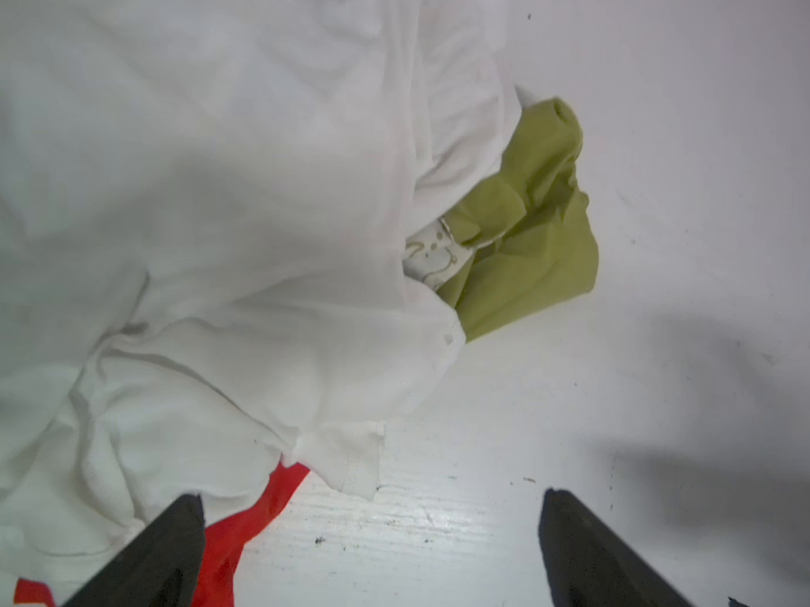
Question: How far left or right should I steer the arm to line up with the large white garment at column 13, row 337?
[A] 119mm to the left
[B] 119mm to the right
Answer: A

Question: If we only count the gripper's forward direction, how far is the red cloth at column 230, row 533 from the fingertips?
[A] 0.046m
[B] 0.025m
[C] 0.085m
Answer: A

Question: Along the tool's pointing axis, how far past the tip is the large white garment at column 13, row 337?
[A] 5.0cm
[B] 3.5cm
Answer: A

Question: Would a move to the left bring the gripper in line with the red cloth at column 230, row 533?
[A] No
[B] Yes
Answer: B

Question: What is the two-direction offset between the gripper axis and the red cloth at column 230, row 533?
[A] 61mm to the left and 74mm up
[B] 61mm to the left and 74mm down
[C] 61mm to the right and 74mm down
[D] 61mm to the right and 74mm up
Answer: B

